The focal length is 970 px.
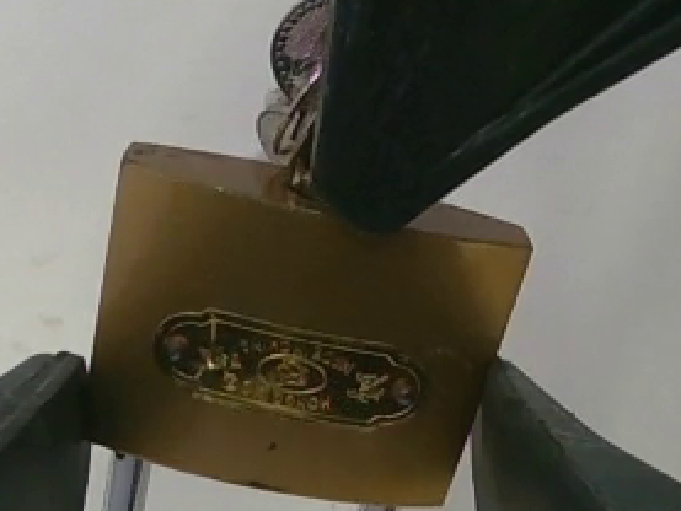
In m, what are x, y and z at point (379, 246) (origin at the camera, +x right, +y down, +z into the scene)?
(0.005, -0.001, 0.126)

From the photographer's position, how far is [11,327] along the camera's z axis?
0.372 m

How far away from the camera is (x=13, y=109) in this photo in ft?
1.417

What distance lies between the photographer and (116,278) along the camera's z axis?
0.429 ft

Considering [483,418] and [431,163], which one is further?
[483,418]

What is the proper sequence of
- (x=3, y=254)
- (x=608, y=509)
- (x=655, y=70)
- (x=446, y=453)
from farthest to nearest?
1. (x=655, y=70)
2. (x=3, y=254)
3. (x=446, y=453)
4. (x=608, y=509)

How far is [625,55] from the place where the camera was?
10.7 centimetres

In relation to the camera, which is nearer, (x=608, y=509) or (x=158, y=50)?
(x=608, y=509)

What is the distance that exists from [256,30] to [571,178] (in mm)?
160

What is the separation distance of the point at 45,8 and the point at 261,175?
1.229 ft

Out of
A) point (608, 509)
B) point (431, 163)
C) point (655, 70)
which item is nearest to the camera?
point (608, 509)

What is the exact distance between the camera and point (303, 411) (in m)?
0.135

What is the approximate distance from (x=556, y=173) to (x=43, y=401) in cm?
30.6

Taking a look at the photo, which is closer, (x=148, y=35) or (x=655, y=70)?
(x=655, y=70)

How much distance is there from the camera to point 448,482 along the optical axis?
14.1cm

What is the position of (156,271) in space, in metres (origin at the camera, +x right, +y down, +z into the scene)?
(-0.025, 0.002, 0.129)

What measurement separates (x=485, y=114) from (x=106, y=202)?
1.019 feet

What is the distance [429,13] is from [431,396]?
54 millimetres

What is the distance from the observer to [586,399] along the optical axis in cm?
34.5

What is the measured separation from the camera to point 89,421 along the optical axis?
0.461ft

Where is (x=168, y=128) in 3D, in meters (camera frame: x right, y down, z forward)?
(-0.076, -0.055, 0.421)

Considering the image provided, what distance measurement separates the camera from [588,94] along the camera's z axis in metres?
0.110

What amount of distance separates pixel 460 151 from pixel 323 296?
28 mm
